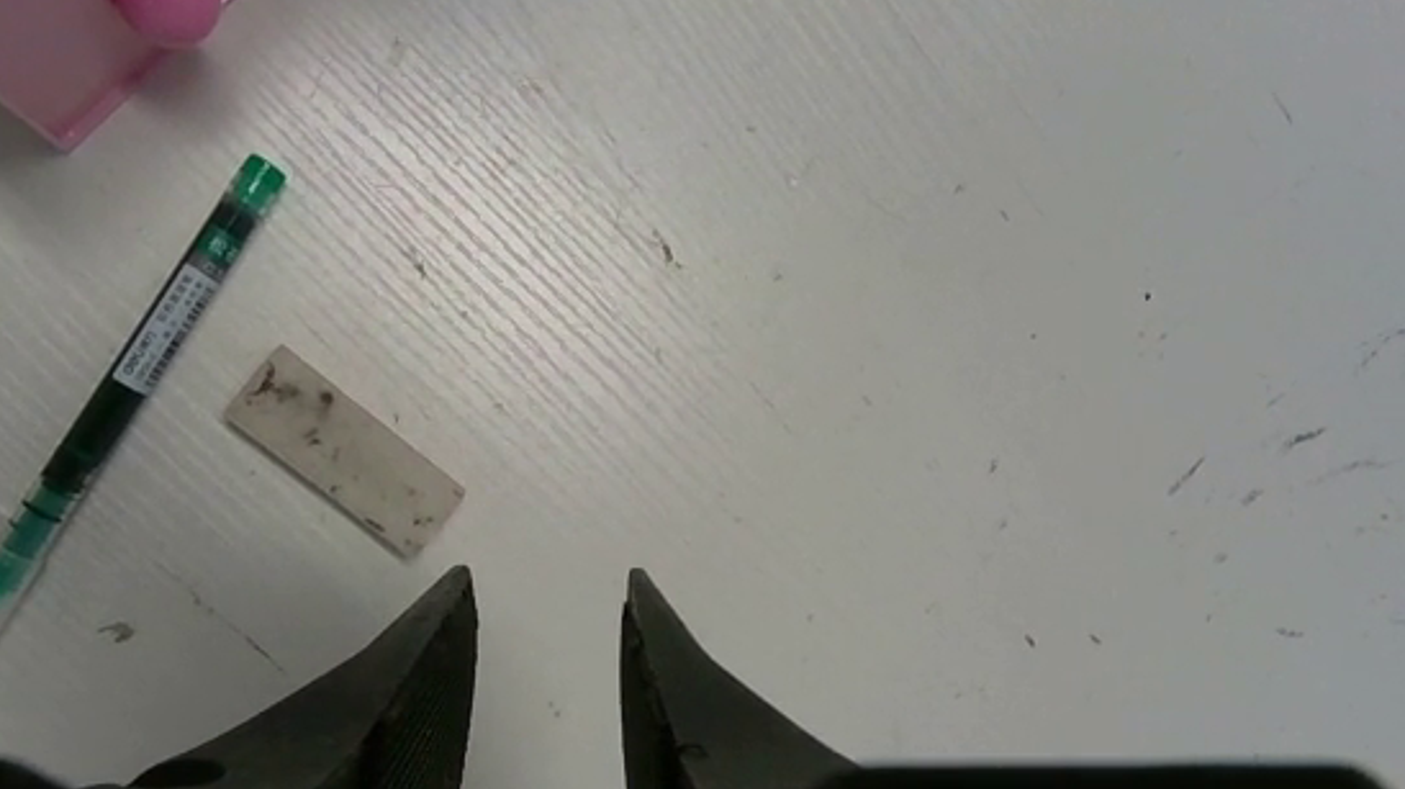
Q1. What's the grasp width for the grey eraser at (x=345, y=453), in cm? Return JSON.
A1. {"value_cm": 2.1}

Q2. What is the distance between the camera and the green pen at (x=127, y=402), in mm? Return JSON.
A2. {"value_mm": 220}

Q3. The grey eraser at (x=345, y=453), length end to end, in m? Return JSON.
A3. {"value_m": 0.055}

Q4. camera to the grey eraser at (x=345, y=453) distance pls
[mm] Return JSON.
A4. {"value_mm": 229}

